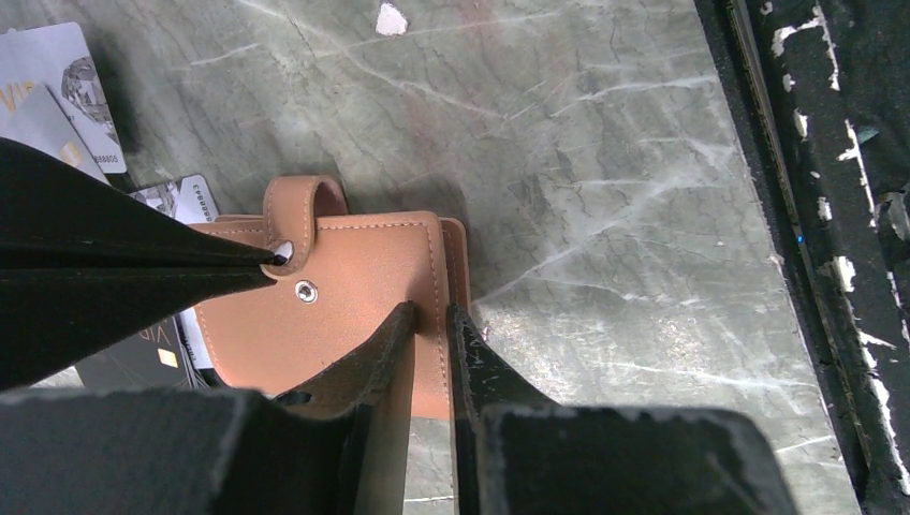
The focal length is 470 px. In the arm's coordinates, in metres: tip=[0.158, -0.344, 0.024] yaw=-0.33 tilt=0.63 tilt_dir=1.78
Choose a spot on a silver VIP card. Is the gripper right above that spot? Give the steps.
Silver VIP card: pixel (45, 58)
Going straight down, the gripper lands at: (451, 297)
Error right in the picture ≈ -0.160 m
Error up in the picture ≈ 0.079 m
Picture right, in the arm's axes = (cos(yaw), sin(yaw)) = (cos(-0.33), sin(-0.33)) = (0.946, -0.324)
Picture up, in the arm's axes = (-sin(yaw), cos(yaw)) = (0.324, 0.946)
Move = error right * picture right + error up * picture up = -0.160 * (0.946, -0.324) + 0.079 * (0.324, 0.946) = (-0.126, 0.127) m
New position = tip + move = (0.158, -0.344) + (-0.126, 0.127) = (0.032, -0.217) m
Distance to move = sqrt((-0.126)^2 + 0.127^2) = 0.179 m
Lined up (within 0.02 m)? 0.179 >= 0.02, so no
